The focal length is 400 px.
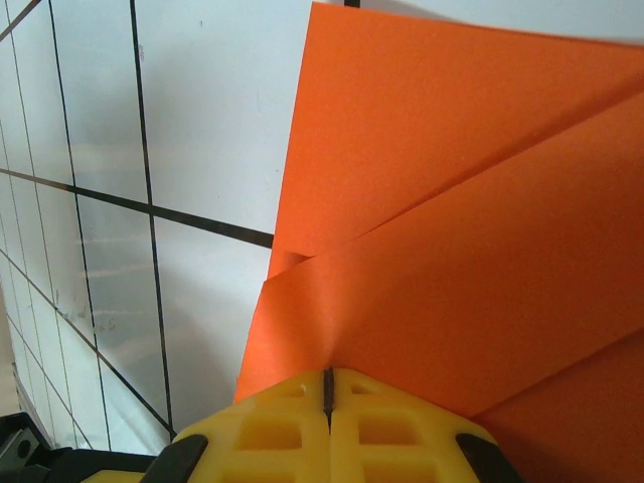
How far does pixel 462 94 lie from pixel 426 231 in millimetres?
23

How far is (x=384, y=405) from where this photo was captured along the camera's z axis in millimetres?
72

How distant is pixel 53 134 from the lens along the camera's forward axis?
0.762ft

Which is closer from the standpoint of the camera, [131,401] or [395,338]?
[395,338]

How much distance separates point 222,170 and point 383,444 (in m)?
0.082

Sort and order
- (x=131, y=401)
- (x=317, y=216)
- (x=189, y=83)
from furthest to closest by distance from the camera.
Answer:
(x=131, y=401) > (x=189, y=83) > (x=317, y=216)

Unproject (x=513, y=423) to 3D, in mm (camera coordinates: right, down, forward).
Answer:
(32, 29, 65)

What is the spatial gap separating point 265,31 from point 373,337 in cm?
7.4

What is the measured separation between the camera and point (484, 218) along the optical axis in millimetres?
62

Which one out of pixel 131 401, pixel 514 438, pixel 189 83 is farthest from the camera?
pixel 131 401

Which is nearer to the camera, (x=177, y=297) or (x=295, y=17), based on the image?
(x=295, y=17)

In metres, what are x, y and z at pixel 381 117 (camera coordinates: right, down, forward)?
(0.011, -0.023, 0.071)

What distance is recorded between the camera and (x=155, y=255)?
0.516 feet

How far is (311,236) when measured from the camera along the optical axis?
0.090 metres

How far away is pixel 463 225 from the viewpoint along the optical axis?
2.55 inches

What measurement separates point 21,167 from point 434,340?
1.201 ft

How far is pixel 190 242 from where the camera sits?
0.441 ft

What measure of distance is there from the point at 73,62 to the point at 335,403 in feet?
0.666

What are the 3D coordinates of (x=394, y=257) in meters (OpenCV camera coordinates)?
(0.014, 0.002, 0.075)

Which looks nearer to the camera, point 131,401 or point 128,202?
point 128,202

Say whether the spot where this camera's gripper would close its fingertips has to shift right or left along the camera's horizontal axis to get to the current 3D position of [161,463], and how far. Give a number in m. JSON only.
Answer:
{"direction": "left", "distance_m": 0.026}

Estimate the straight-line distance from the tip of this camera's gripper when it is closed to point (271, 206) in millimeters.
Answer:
48

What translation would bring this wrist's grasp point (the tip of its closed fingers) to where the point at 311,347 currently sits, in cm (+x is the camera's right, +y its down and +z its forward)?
(-0.5, -1.0, 0.3)

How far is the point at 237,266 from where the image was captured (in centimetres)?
11.7

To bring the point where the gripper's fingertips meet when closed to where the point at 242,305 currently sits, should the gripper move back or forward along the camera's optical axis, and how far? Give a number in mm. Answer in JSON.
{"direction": "forward", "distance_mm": 26}

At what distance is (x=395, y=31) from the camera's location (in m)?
0.067
